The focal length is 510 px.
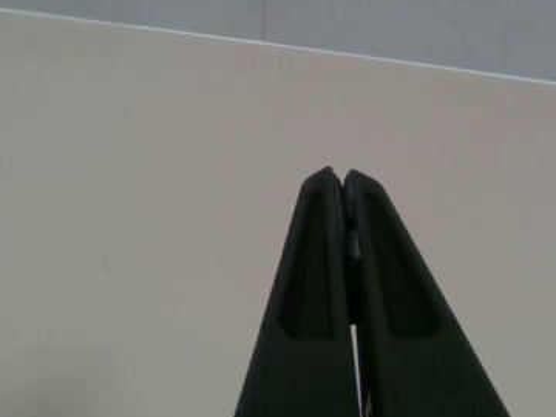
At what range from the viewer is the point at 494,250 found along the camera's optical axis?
1.321ft

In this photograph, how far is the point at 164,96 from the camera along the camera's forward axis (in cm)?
56.2

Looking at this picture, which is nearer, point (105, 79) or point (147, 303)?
point (147, 303)

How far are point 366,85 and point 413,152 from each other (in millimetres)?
128

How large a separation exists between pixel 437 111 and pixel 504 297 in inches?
9.69

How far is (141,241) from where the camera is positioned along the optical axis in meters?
0.408

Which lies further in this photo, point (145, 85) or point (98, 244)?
point (145, 85)

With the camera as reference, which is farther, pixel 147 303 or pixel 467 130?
pixel 467 130

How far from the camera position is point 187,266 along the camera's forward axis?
0.390m

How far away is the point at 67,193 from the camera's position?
0.448m

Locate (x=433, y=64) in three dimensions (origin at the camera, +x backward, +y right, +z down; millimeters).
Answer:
(-716, 226, -210)

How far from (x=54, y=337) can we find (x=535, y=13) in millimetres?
668

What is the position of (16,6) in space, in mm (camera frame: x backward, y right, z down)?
(-827, -421, -326)

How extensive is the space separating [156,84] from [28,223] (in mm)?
229

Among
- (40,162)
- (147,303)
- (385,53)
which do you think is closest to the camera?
(147,303)

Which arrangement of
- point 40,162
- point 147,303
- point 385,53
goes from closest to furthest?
point 147,303, point 40,162, point 385,53

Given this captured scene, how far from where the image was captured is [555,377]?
32.4 centimetres

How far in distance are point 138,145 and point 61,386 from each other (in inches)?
9.63

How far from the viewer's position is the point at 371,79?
0.593m

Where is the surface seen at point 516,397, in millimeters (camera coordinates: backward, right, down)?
(-315, 153, 121)

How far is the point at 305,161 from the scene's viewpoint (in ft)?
1.575

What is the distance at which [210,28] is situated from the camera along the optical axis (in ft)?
2.513

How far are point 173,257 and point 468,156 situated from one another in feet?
0.980
